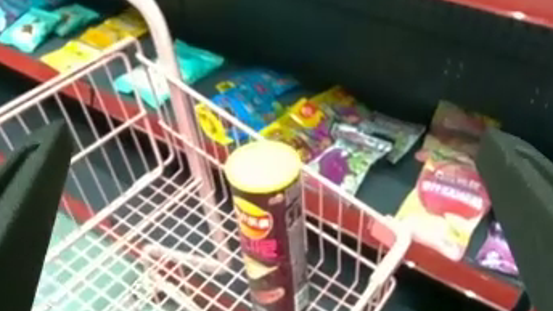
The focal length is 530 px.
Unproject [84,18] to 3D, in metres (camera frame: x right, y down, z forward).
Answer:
(-0.454, -0.325, 1.226)

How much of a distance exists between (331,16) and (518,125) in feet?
1.255

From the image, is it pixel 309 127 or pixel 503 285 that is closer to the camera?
pixel 503 285

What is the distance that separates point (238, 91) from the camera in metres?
1.002

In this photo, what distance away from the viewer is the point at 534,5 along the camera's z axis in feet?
1.733

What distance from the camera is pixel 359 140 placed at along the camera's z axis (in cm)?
91.2

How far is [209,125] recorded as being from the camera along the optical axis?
0.940m

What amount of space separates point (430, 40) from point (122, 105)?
0.575m

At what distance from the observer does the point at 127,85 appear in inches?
40.60

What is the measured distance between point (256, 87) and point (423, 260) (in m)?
0.453

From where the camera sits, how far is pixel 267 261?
0.509m

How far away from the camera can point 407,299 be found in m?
1.151

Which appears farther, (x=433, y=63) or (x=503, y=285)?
(x=433, y=63)

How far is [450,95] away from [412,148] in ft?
0.401

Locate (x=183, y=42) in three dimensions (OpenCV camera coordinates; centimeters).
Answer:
(-21.7, -26.5, 123.4)

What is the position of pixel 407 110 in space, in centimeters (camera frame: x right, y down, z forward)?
(25.2, -8.7, 104.0)

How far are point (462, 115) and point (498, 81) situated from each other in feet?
0.314

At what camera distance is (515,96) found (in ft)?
3.009

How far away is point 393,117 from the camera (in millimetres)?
1056

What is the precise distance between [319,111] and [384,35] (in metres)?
0.179
